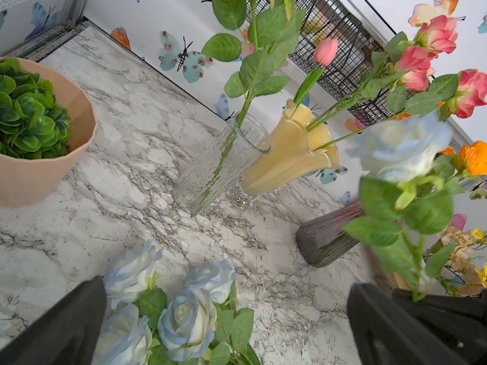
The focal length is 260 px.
Prompt: What tool-frame translation puts the tip on the pink bud near 325,54? Report lengths in cm.
Response: right: 17.3, up: 1.5 and forward: 41.1

Prompt: For the fingertips to meet the broad green leaf near 220,49, what sideways, vertical and forward/back shift is required? Report lengths in cm.
Response: left: 0.6, up: 4.0 and forward: 28.2

Prompt: Robot self-check: advance 7 centimetres in gripper direction; still short of the tan pot near 4,181? Yes or no?
Response: yes

